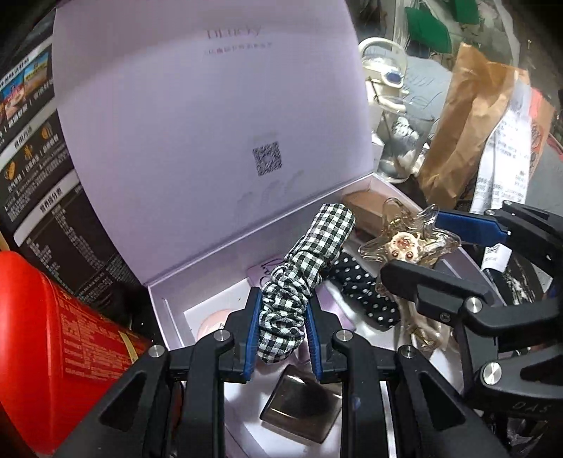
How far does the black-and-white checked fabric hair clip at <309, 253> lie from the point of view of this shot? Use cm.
11.2 centimeters

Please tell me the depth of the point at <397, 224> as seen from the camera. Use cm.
10.7 centimeters

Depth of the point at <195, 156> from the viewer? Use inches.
4.2 inches

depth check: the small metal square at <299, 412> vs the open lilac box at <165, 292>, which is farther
The open lilac box

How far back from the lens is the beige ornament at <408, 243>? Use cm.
9.4 centimeters

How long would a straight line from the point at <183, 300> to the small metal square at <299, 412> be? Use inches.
4.5 inches

